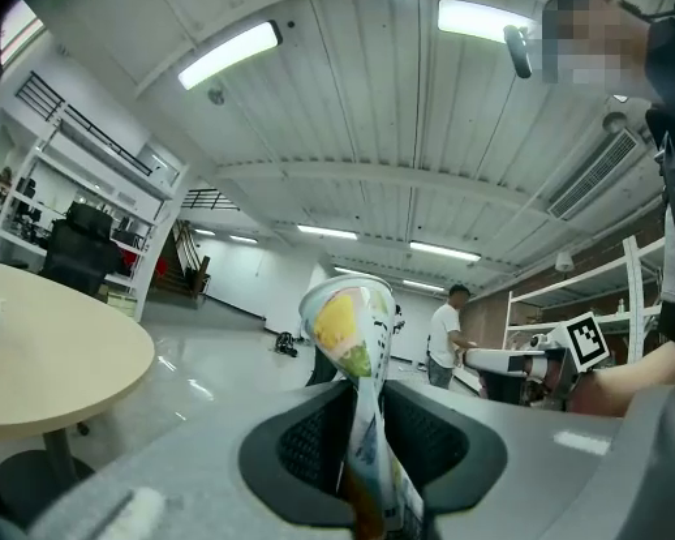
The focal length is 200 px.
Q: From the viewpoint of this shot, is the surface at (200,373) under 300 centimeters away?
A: Yes.
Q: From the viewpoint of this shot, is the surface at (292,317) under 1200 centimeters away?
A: Yes.
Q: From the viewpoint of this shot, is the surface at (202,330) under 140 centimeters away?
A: No.
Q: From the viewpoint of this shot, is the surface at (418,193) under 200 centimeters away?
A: No.
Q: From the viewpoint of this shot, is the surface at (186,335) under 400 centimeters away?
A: Yes.
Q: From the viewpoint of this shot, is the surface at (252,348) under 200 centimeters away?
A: No.
